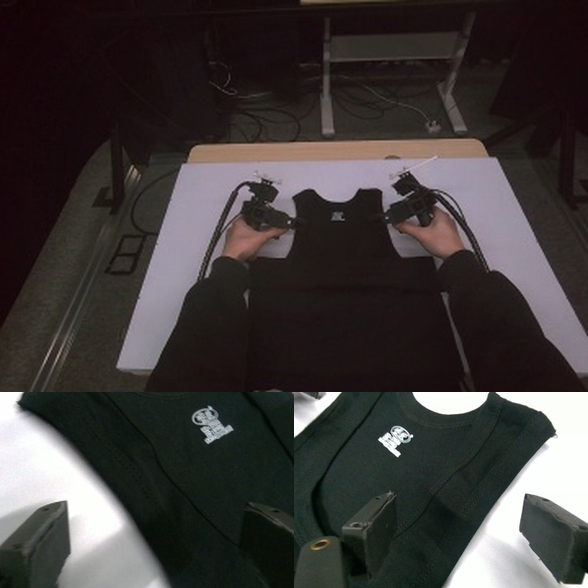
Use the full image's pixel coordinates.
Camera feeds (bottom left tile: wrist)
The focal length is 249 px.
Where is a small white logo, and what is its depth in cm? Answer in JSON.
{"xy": [212, 423], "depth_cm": 16.7}
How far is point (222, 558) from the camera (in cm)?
13.2
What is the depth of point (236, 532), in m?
0.142
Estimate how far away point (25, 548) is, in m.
0.060
